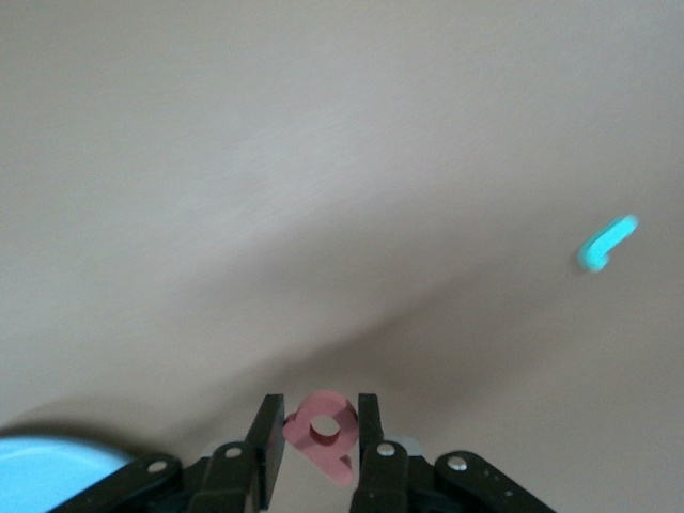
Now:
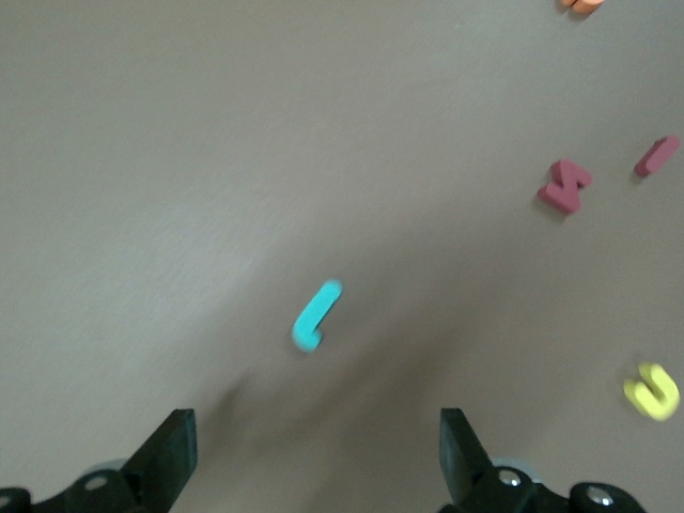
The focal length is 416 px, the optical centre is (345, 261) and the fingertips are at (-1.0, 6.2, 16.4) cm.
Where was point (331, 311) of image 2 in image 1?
[623, 242]
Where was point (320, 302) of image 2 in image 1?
[619, 232]
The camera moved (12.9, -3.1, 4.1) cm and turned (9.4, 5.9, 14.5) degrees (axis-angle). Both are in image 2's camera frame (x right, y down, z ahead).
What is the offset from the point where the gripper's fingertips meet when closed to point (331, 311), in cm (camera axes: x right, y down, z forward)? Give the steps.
In image 1: (623, 242)
Lens distortion: small
With the camera's turn undone = (623, 242) rotated by (-9.4, -5.9, -14.5) degrees = (559, 249)
Shift in x = 559 - 331 = 228 px
Pixels from centre = 559 - 345 = 214 px
Depth = (focal length · move right - pixels from centre · move ahead) / shift = (416 · 12.9 - 214 · 4.1) / 228 = (5366.4 - 877.4) / 228 = 4489 / 228 = 19.7 cm
Right of the camera = (x - centre x) · depth / focal length = (331 - 345) · 19.7 / 416 = -0.7 cm
Down from the camera = (y - centre y) · depth / focal length = (311 - 261) · 19.7 / 416 = 2.4 cm
From the fingertips = (right, down, depth) - fingertips = (-0.7, 2.4, 19.7) - (-1.0, 6.2, 16.4) = (0.3, -3.8, 3.3) cm
Would closing now pinch that exact spot? no
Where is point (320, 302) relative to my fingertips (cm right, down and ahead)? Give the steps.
In image 1: (619, 232)
Lens distortion: small
With the camera's turn undone = (619, 232) rotated by (-9.4, -5.9, -14.5) degrees = (553, 241)
Shift in x = 553 - 320 = 233 px
Pixels from centre = 553 - 345 = 208 px
Depth = (focal length · move right - pixels from centre · move ahead) / shift = (416 · 12.9 - 208 · 4.1) / 233 = (5366.4 - 852.8) / 233 = 4513.6 / 233 = 19.4 cm
Right of the camera = (x - centre x) · depth / focal length = (320 - 345) · 19.4 / 416 = -1.2 cm
Down from the camera = (y - centre y) · depth / focal length = (302 - 261) · 19.4 / 416 = 1.9 cm
From the fingertips = (right, down, depth) - fingertips = (-1.2, 1.9, 19.4) - (-1.0, 6.2, 16.4) = (-0.2, -4.3, 3.0) cm
Would closing now pinch that exact spot? no
